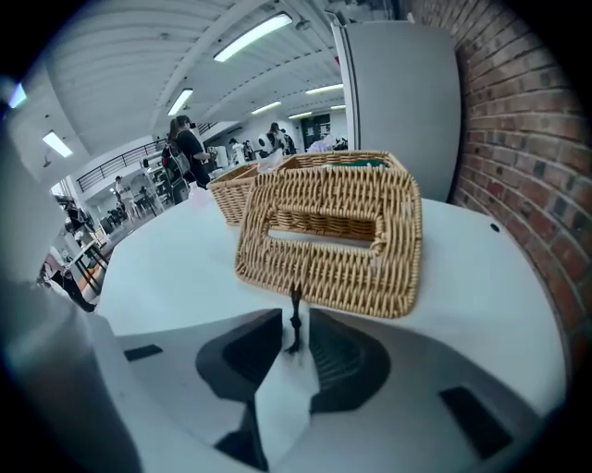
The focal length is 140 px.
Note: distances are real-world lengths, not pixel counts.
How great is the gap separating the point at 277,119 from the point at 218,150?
4005 millimetres

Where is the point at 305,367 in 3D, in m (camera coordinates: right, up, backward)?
(0.007, -0.096, -0.083)

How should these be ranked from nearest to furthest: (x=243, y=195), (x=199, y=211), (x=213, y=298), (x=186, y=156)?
(x=213, y=298), (x=243, y=195), (x=199, y=211), (x=186, y=156)

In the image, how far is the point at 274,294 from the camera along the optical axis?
13.8 centimetres

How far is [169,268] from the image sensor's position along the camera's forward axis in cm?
20.2

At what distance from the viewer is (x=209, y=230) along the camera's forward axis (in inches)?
11.42

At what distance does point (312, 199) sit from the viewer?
134 mm

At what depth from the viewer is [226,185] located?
0.203m

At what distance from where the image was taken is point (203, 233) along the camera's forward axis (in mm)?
285

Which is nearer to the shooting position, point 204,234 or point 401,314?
point 401,314

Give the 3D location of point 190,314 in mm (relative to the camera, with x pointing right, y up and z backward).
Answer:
(-122, -87, -126)

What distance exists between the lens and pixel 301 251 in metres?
0.129

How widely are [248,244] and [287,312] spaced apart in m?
0.084

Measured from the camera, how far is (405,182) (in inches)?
3.95

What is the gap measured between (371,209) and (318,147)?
0.202m

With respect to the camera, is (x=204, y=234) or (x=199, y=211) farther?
(x=199, y=211)

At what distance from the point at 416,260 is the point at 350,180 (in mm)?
90
